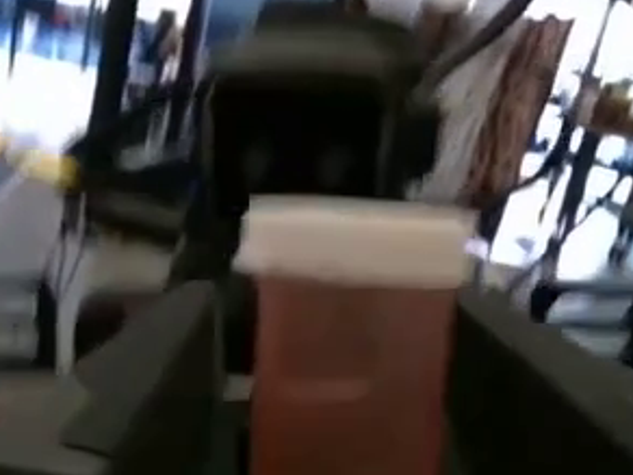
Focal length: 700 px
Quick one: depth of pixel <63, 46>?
It's 187.5in away.
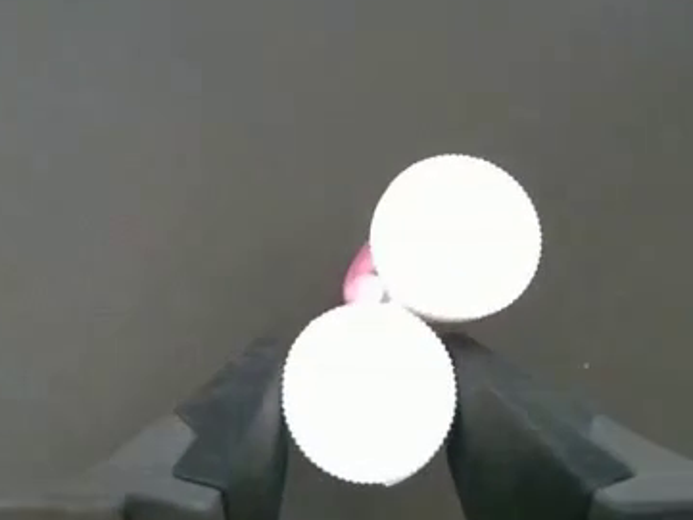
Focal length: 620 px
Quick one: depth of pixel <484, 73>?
It's 6.9in away.
